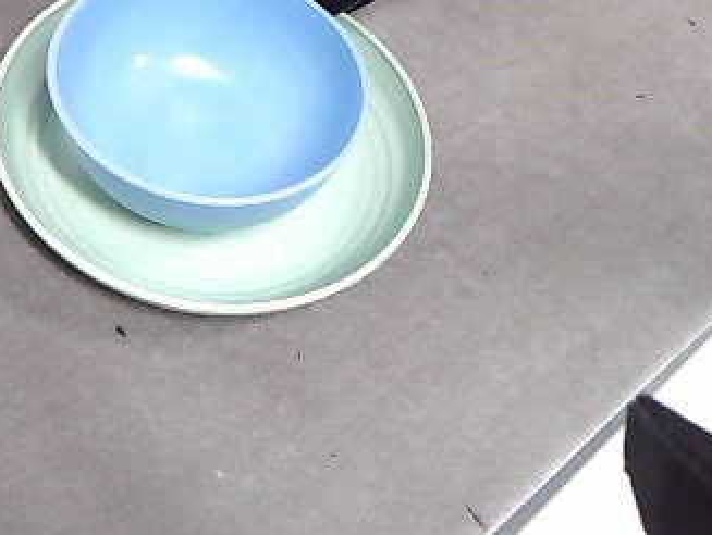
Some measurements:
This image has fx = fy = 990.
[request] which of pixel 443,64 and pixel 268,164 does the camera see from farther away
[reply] Pixel 443,64
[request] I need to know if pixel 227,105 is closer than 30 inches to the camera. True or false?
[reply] True
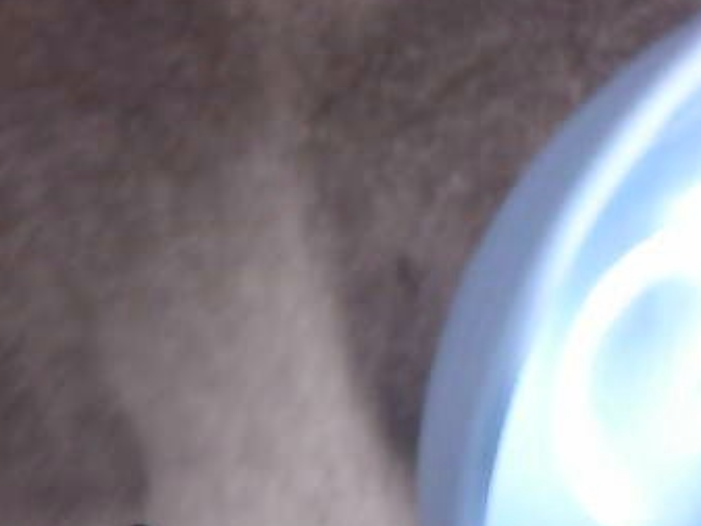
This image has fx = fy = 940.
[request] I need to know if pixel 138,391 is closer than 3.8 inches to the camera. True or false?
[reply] False
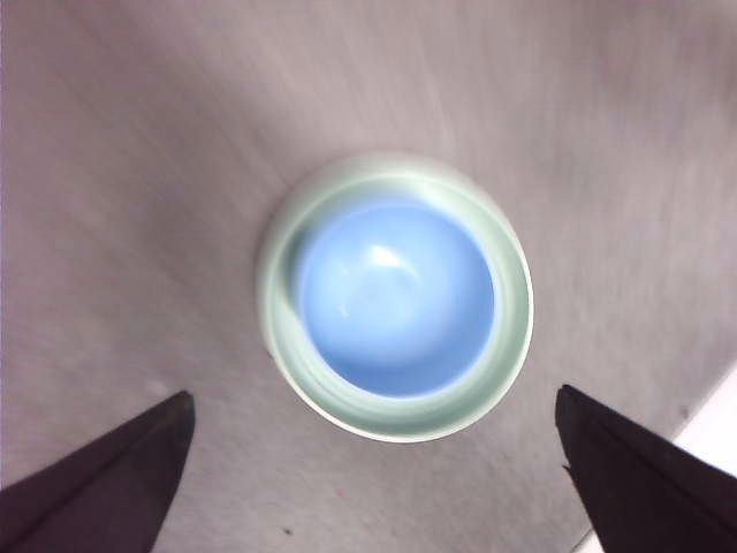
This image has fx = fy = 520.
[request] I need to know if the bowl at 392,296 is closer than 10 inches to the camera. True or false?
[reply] False
